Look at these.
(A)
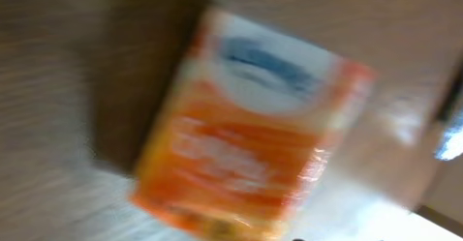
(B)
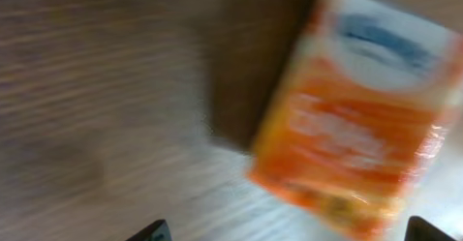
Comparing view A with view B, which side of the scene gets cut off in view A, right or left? Left
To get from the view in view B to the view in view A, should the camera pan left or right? Right
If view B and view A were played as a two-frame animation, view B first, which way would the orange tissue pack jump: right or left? Left
